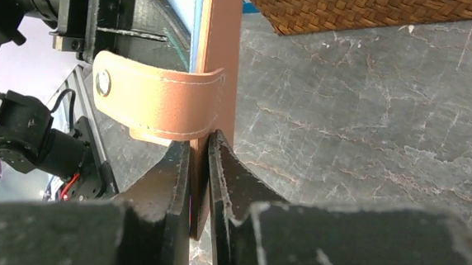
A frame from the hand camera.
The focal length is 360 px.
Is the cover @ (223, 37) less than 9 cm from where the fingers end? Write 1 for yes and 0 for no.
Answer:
1
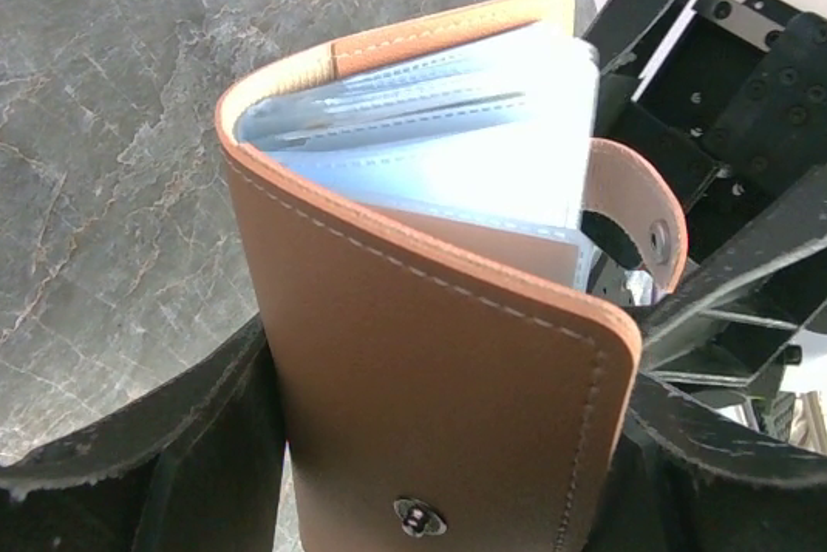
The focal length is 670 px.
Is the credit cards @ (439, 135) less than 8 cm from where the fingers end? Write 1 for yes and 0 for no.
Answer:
1
